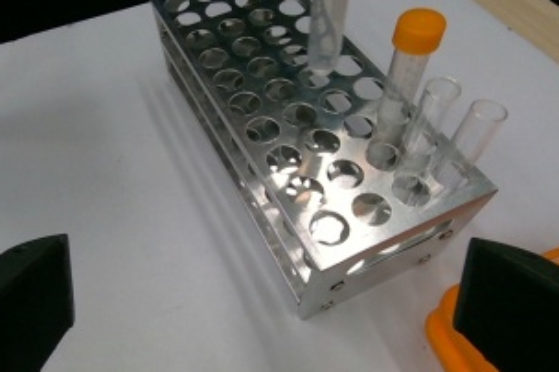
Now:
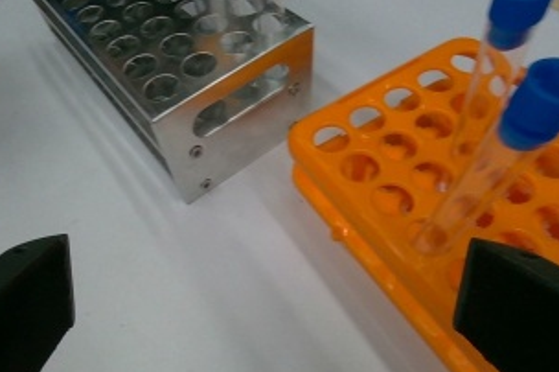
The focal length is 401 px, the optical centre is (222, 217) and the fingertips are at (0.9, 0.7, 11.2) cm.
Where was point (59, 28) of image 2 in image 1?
[185, 76]
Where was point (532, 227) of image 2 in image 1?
out of view
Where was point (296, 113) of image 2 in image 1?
[435, 252]
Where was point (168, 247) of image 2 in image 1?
[278, 365]
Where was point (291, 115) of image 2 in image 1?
[428, 251]
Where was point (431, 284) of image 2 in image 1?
out of view
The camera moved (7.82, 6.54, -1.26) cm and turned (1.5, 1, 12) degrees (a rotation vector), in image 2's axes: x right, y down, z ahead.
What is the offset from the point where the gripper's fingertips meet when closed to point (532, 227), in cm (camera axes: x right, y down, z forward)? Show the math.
Same point in image 1: out of view, so can't triangulate
Depth ~ 16.1 cm
Right of the camera ~ 12.6 cm
Down from the camera ~ 0.4 cm
Offset = (right, down, depth) - fingertips = (12.6, 0.4, 16.1) - (0.9, 0.7, 11.2) = (11.7, -0.3, 4.9) cm
Would the fingertips close on that exact spot? no
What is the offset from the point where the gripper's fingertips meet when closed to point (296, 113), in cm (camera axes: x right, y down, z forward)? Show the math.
Same point in image 1: (435, 252)
Lens distortion: small
Without the rotation = (435, 252) rotated by (-1.5, -1, -12) degrees = (430, 218)
Parallax in x = 430 - 296 = 134 px
Pixels from centre = 430 - 222 = 208 px
Depth = (focal length * move right - pixels from centre * move ahead) / parallax = (401 * 7.82 - 208 * (-1.26)) / 134 = (3135.82 - (-262.08)) / 134 = 3397.9 / 134 = 25.4 cm
Right of the camera = (x - centre x) * depth / focal length = (296 - 222) * 25.4 / 401 = 4.7 cm
Down from the camera = (y - centre y) * depth / focal length = (113 - 217) * 25.4 / 401 = -6.6 cm
Offset = (right, down, depth) - fingertips = (4.7, -6.6, 25.4) - (0.9, 0.7, 11.2) = (3.8, -7.3, 14.2) cm
Would the fingertips close on that exact spot? no
